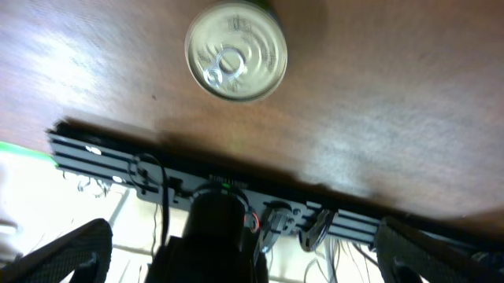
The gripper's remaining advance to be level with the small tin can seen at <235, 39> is 0.12 metres.
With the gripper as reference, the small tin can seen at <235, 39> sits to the left.
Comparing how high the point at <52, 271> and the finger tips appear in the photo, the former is lower.
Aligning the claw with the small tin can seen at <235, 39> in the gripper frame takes 0.01 metres to the left and 0.06 metres up.
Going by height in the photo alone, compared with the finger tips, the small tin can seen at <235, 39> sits higher.
